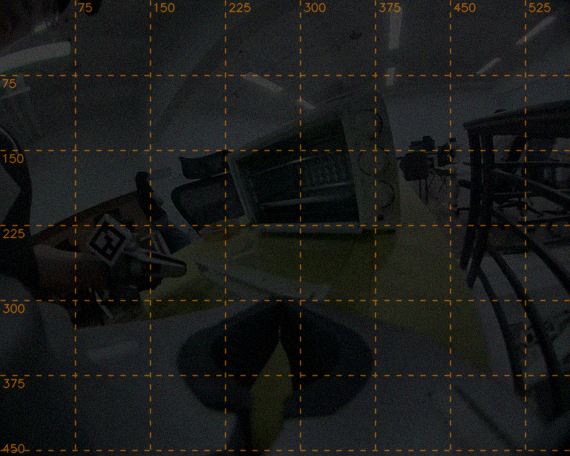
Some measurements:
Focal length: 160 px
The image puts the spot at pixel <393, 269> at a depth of twenty-two centimetres.
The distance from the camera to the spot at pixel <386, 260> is twenty-four centimetres.
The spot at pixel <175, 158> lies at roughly two hundred forty-eight centimetres from the camera.
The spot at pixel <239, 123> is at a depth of three hundred sixty-seven centimetres.
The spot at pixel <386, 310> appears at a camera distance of sixteen centimetres.
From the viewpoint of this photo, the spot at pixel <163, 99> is one hundred thirty-three centimetres away.
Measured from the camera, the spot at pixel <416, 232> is twenty-eight centimetres away.
